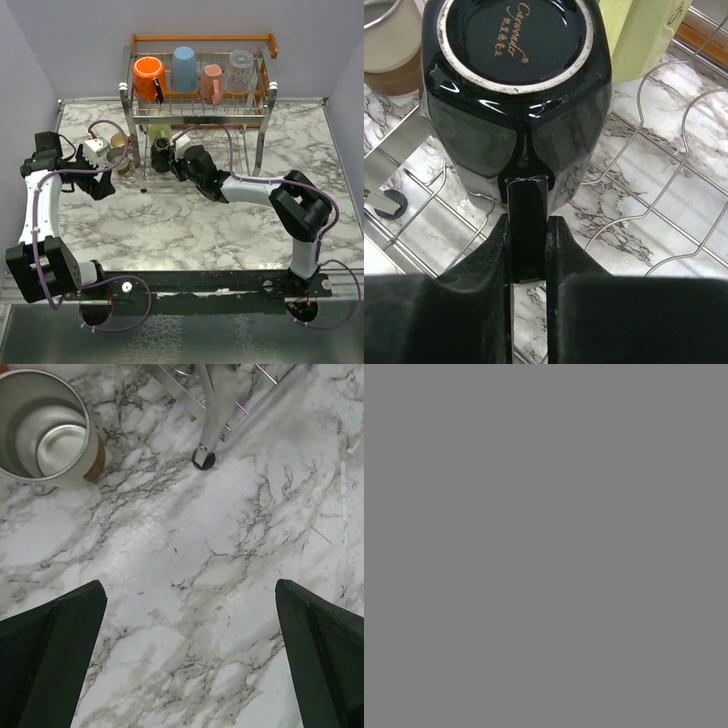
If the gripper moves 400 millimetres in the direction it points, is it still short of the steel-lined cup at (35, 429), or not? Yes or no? no
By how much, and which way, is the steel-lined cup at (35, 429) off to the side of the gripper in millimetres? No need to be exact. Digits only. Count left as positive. 146
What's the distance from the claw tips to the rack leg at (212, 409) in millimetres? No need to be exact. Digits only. 101
